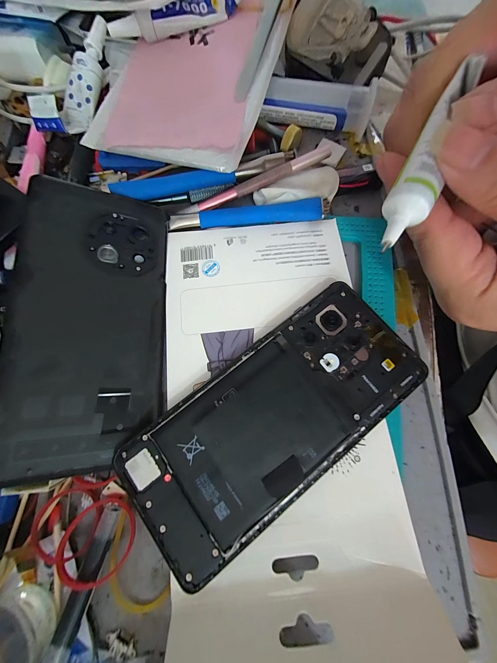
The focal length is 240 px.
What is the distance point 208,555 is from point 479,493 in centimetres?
33.5

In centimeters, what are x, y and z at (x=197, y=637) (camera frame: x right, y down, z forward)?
(-2.2, 13.0, 10.0)

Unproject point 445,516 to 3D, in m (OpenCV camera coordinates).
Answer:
(0.103, 0.097, 0.123)

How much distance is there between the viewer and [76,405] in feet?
0.40

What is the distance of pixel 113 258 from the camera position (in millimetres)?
143

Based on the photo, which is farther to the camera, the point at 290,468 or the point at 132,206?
the point at 132,206

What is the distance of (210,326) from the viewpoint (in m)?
0.14

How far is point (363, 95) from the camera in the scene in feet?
0.57

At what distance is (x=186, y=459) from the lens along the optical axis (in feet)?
0.39

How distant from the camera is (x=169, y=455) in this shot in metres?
0.12

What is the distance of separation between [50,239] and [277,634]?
0.708ft

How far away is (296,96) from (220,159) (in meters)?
0.09

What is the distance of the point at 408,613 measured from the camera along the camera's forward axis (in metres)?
0.10

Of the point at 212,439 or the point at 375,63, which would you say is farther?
the point at 375,63

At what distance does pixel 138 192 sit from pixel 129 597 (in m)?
0.23

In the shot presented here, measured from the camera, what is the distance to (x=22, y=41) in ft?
0.59

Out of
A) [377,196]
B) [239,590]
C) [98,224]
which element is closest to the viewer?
[239,590]

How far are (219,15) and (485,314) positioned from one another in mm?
274

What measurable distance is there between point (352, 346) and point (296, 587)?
120 millimetres

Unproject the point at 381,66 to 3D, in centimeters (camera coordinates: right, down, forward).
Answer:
(10.1, -20.2, 18.0)

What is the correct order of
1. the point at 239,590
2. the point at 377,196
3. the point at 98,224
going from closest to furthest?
the point at 239,590 → the point at 98,224 → the point at 377,196

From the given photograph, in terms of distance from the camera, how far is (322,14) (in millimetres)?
172

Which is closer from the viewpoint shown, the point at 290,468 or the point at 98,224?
the point at 290,468
